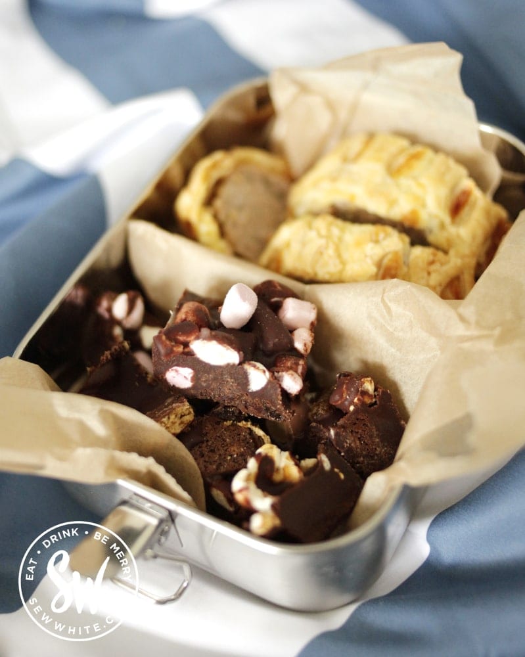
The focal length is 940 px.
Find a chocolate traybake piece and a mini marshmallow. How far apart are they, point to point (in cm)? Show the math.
Chocolate traybake piece: pixel (238, 348), depth ≈ 30.9 cm
Mini marshmallow: pixel (215, 352), depth ≈ 30.9 cm
Offset across the image ≈ 0.8 cm
Depth offset = 30.9 − 30.9 = 0.0 cm
Distance = √(offset across the image² + depth offset²) = √(0.8² + 0.0²) = 0.8 cm
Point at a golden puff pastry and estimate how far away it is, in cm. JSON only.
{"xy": [403, 192], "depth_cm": 37.5}
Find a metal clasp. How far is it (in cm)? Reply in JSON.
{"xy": [148, 546], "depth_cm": 28.1}
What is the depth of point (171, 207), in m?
0.42
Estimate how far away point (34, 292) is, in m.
0.38
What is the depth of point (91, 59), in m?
0.49
